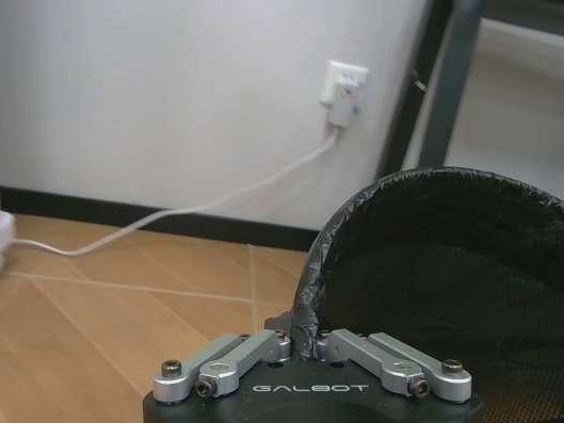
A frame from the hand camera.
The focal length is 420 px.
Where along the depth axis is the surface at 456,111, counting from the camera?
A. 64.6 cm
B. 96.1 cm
A. 64.6 cm

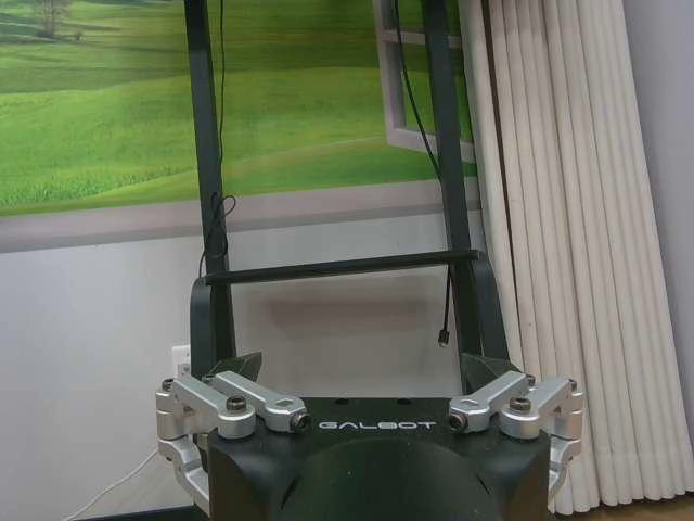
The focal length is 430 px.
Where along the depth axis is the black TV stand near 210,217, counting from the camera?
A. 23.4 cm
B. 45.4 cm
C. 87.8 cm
C. 87.8 cm

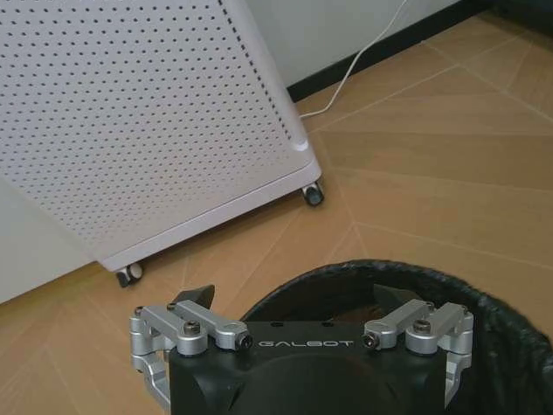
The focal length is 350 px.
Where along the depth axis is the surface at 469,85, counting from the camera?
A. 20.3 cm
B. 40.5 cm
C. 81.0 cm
C. 81.0 cm

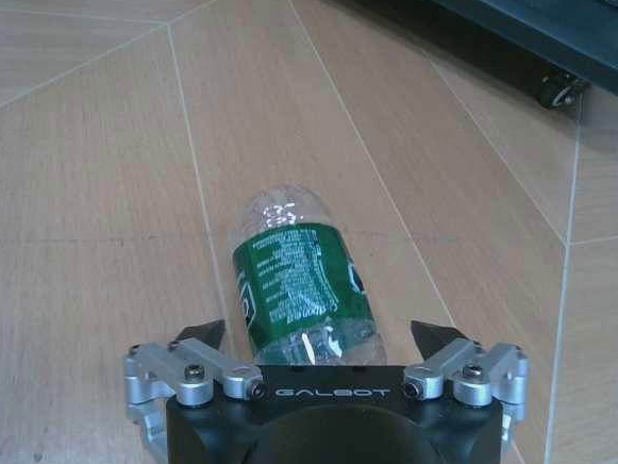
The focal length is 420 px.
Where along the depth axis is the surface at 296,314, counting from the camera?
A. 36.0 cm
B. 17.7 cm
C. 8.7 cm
B. 17.7 cm

